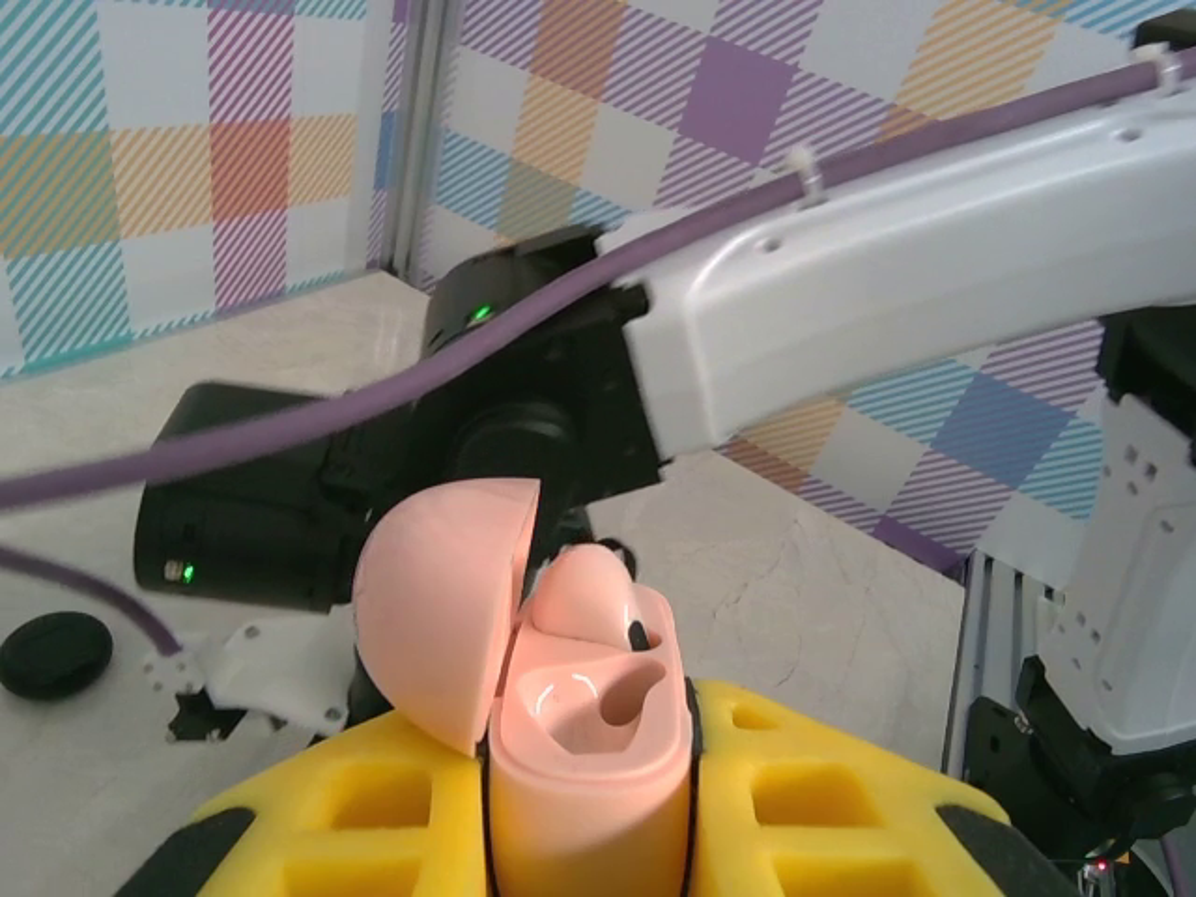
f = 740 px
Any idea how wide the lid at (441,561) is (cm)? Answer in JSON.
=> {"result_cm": 1.9}
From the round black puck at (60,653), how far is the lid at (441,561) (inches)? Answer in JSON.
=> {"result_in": 15.7}
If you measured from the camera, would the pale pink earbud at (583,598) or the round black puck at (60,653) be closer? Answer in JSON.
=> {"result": "pale pink earbud"}
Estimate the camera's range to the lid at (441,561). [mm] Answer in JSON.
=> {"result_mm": 82}
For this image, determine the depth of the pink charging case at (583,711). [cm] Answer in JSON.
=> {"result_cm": 8.1}
